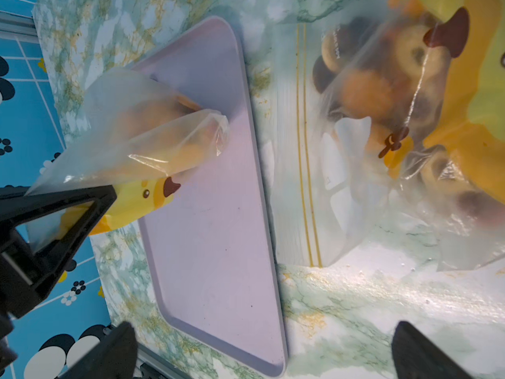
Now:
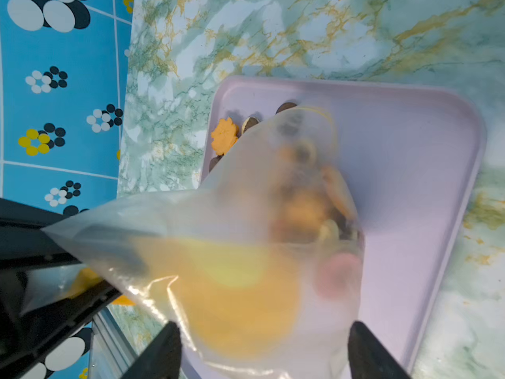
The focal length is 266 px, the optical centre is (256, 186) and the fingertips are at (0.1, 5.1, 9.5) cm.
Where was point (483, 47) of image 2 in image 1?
out of view
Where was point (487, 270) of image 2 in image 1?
[274, 116]
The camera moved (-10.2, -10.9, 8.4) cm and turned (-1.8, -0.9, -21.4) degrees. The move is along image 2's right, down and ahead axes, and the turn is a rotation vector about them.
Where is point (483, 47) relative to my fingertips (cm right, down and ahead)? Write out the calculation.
Match in image 1: out of view, so can't triangulate
Estimated depth ≈ 16.9 cm
Right of the camera ≈ 14.4 cm
Down from the camera ≈ -8.3 cm
From the fingertips = (right, down, depth) - fingertips = (14.4, -8.3, 16.9) - (0.1, 5.1, 9.5) = (14.3, -13.4, 7.4) cm
Between the fingers? no
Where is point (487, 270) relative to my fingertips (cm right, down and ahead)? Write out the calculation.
Match in image 1: (274, 116)
Lens distortion: small
Without the rotation = (274, 116) rotated by (1.8, 0.9, 21.4) degrees = (304, 119)
Disparity in x = 304 - 487 = -183 px
Pixels from centre = 304 - 256 = 48 px
Depth = (focal length * move right - pixels from centre * move ahead) / disparity = (266 * (-10.2) - 48 * 8.4) / (-183) = (-2713.2 - 403.2) / (-183) = -3116.4 / (-183) = 17.0 cm
Right of the camera ≈ 14.8 cm
Down from the camera ≈ 5.1 cm
From the fingertips = (right, down, depth) - fingertips = (14.8, 5.1, 17.0) - (0.1, 5.1, 9.5) = (14.7, 0.0, 7.5) cm
Between the fingers? no
